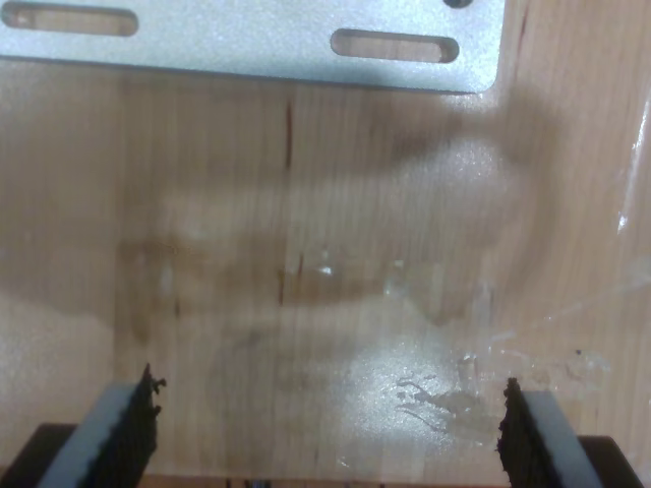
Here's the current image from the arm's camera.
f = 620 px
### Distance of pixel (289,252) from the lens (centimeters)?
Its depth is about 16.7 cm.

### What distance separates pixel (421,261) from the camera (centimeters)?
Close to 17.0 cm.

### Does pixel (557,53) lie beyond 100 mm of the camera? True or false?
true

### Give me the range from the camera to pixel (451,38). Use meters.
0.152 m from the camera.

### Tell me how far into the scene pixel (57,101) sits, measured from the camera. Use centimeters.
It's 15.6 cm away.

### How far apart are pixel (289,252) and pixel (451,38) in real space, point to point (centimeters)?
Straight line: 6.8 cm.

